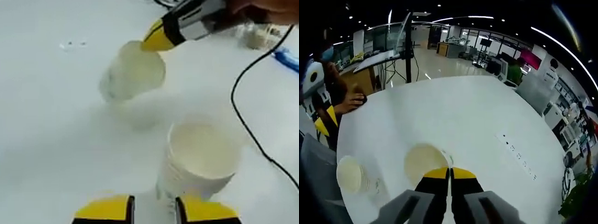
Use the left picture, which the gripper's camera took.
Not the length, the width: how wide is the white paper cup at (131,72), in centimetres?
Answer: 7.0cm
Estimate depth: the white paper cup at (131,72). Report lengths in centimetres.
Answer: 30.1cm
